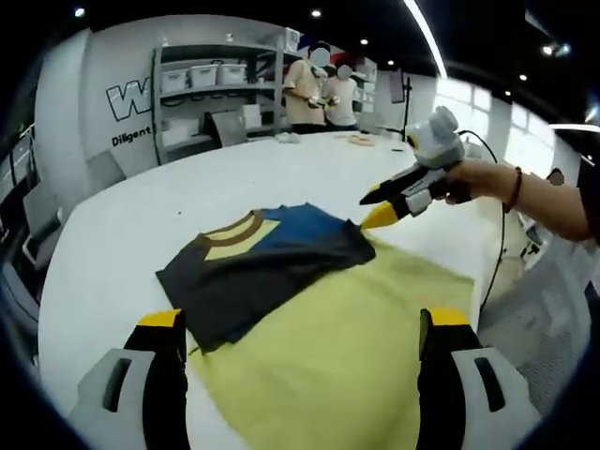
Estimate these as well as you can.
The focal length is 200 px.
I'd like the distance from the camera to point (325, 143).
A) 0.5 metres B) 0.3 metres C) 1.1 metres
C) 1.1 metres
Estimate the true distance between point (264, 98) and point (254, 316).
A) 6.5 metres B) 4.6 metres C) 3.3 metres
C) 3.3 metres
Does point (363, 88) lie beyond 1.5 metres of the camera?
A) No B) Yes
B) Yes
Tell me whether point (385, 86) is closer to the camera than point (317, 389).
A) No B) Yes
A) No
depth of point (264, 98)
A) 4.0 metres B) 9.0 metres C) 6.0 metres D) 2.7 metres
D) 2.7 metres
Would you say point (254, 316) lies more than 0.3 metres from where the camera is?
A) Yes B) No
B) No
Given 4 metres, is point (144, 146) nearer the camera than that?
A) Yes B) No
A) Yes
